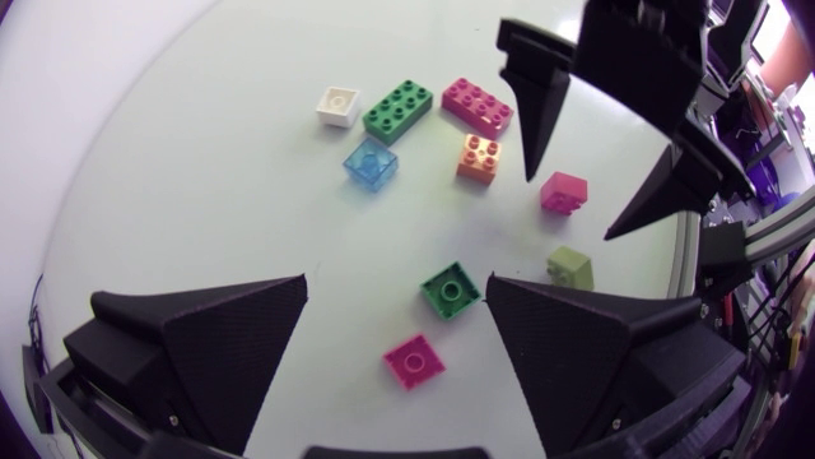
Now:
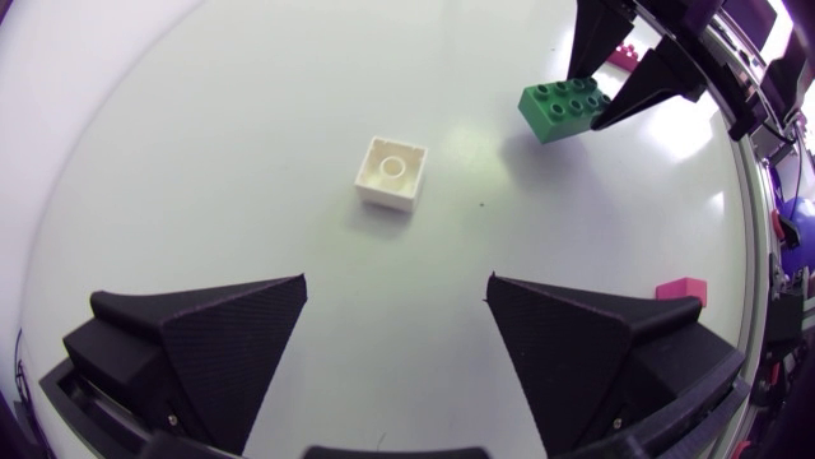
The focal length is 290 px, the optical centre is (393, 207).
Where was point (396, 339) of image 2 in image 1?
[334, 196]
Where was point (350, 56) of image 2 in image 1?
[327, 44]
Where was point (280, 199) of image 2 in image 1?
[277, 126]
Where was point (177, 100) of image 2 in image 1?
[208, 75]
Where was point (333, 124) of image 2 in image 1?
[312, 85]
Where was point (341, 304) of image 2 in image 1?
[305, 178]
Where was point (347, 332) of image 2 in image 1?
[306, 193]
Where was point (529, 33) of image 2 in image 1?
[460, 21]
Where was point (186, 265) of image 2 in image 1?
[213, 169]
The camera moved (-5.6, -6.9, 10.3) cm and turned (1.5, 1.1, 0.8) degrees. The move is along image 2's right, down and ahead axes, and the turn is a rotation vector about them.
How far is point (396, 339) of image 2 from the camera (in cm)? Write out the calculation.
In image 1: (334, 196)
Lens distortion: too large to triangulate
Estimated depth ≈ 13.6 cm
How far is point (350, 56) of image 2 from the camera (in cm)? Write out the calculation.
In image 1: (327, 44)
Lens distortion: too large to triangulate
Estimated depth ≈ 21.8 cm
